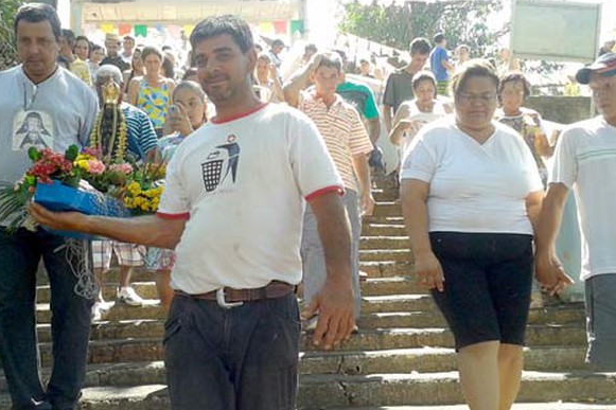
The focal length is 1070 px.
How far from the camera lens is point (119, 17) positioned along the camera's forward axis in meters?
21.4

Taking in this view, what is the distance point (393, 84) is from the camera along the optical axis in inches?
462

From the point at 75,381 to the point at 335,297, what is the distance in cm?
223

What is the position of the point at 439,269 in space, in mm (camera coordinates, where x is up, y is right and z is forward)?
(-312, 634, 5154)

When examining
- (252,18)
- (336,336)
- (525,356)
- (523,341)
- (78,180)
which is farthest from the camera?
(252,18)

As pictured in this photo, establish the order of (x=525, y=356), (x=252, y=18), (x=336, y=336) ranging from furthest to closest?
(x=252, y=18) → (x=525, y=356) → (x=336, y=336)

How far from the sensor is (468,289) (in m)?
5.22

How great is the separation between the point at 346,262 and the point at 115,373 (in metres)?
3.52

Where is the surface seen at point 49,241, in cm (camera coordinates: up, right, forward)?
(-18, -129, 532)

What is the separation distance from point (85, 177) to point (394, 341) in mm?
3542

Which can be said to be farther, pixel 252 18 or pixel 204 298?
pixel 252 18

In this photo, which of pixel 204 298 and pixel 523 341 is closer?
pixel 204 298

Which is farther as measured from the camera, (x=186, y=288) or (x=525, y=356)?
(x=525, y=356)

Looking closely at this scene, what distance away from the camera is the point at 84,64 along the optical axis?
1194cm

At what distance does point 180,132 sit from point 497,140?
8.27 feet

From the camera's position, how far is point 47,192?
414cm

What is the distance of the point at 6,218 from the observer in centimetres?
518

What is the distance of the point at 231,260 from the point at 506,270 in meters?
1.99

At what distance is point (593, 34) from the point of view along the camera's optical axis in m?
12.6

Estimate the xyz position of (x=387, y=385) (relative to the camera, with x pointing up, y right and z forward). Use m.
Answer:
(-1.15, 0.51, 6.81)

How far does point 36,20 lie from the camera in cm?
531

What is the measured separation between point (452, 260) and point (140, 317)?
3.26m

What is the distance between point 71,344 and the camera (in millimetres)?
5309
